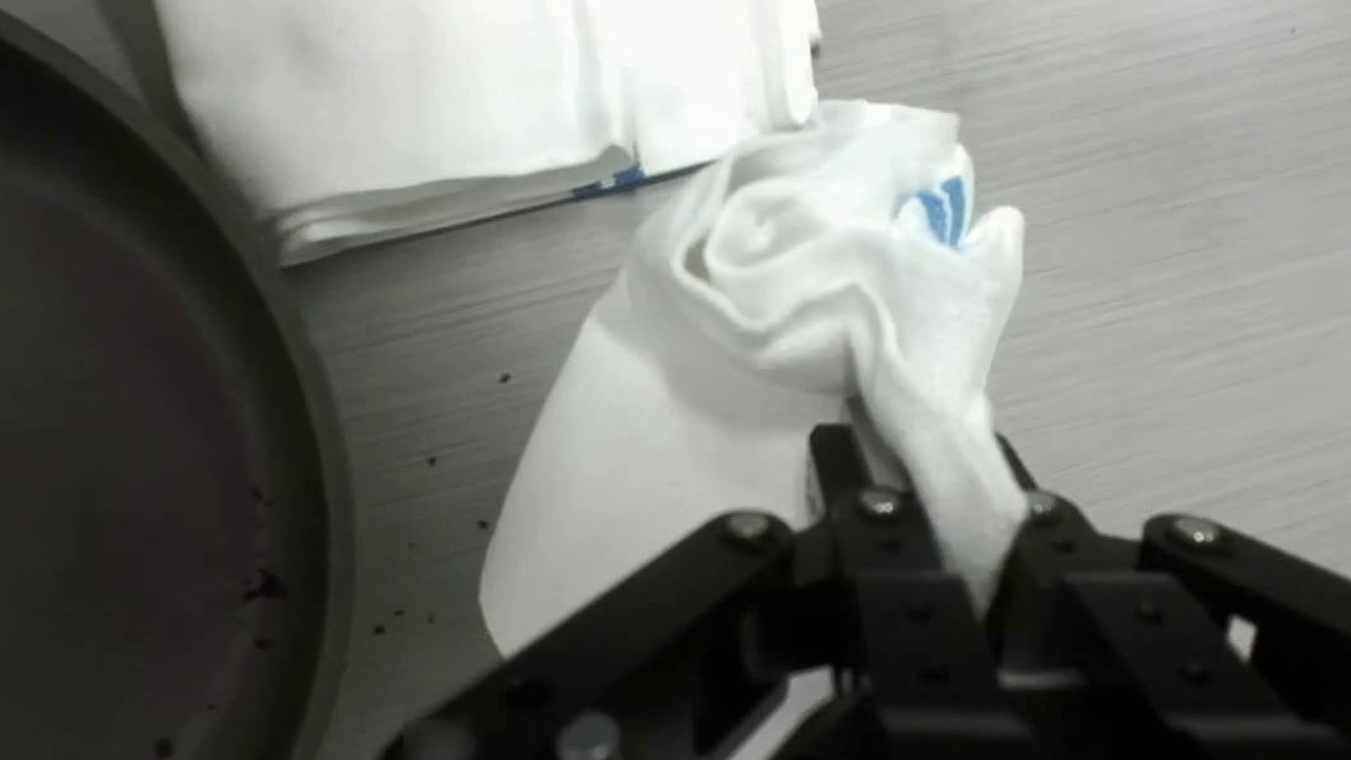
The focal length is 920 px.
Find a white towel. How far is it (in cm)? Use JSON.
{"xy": [456, 64], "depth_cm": 27.2}
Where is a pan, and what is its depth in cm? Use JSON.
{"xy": [137, 524], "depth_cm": 28.8}
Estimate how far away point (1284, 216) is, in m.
0.33
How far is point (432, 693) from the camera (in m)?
0.31
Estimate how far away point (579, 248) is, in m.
0.30
